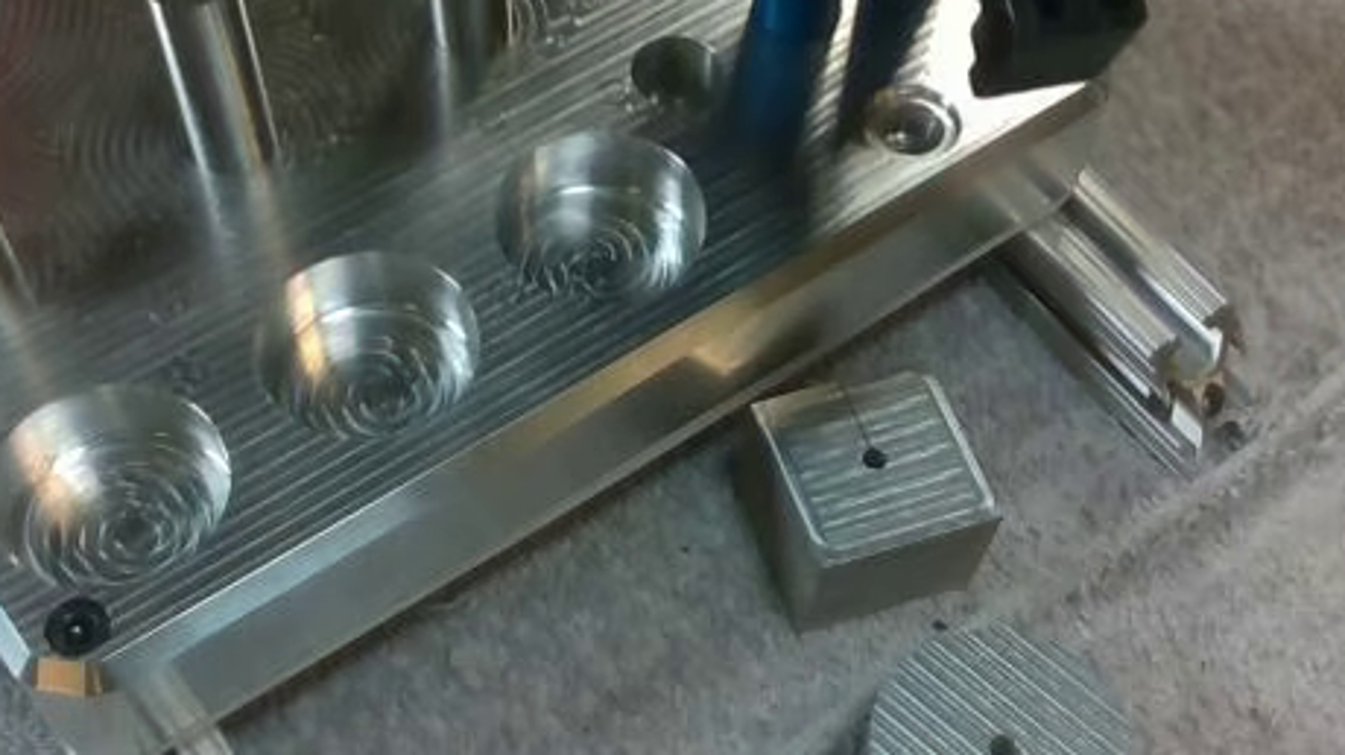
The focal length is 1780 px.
<question>Do you know how wide the small metal block near (869, 501) is (cm)? Use a full sentence.</question>
<answer>The small metal block near (869, 501) measures 4.5 centimetres across.</answer>
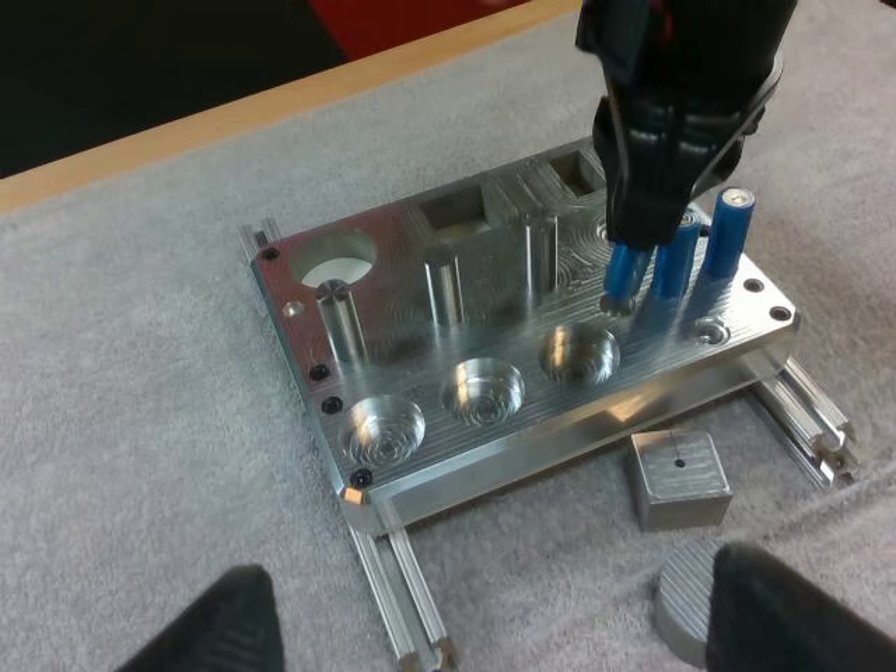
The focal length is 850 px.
<question>Do you know how wide the blue cylinder near (735, 202) is (cm)? Use a full sentence.</question>
<answer>The blue cylinder near (735, 202) measures 1.7 centimetres across.</answer>
